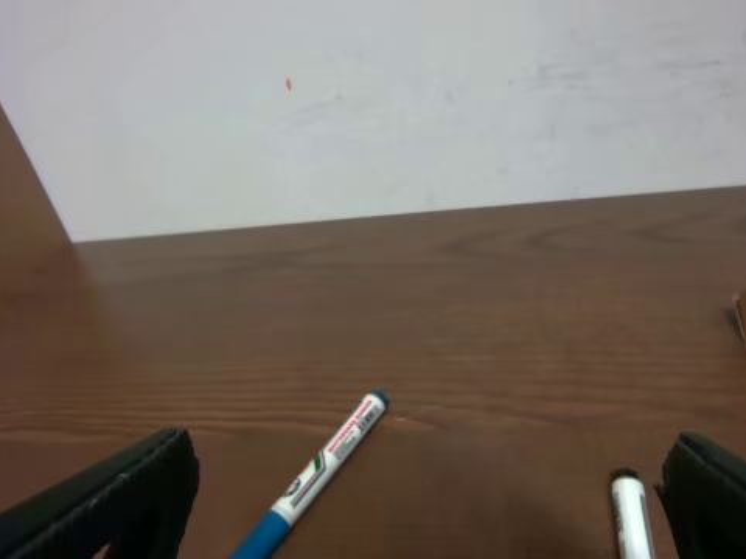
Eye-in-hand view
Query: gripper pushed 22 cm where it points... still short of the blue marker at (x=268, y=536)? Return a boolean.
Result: false
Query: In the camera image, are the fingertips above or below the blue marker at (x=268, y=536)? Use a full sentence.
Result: The fingertips appear above the blue marker at (x=268, y=536) in the camera image.
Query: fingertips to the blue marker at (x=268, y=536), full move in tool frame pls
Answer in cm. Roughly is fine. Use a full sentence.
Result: In the gripper's own frame, the offset from the fingertips to the blue marker at (x=268, y=536) is 8 cm left, 16 cm down and 10 cm forward.
